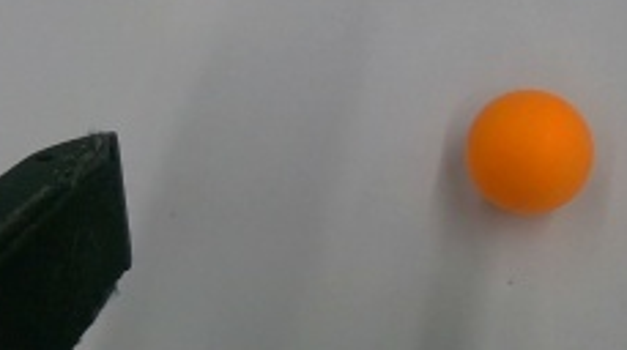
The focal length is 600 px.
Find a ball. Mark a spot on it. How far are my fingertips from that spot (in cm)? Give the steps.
Where the fingertips would meet: pixel (415, 154), depth ≈ 11.4 cm
Ball: pixel (529, 151), depth ≈ 18.1 cm
Ahead = object depth - fingertip depth = 18.1 - 11.4 = 6.7 cm
Right of the fingertips ≈ 4.1 cm
Down from the fingertips ≈ 0.4 cm
Distance = √(ahead² + right² + down²) = √(6.7² + 4.1² + 0.4²) = 7.9 cm
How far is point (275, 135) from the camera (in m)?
0.240
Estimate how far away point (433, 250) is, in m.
0.213
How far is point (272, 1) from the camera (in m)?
0.264
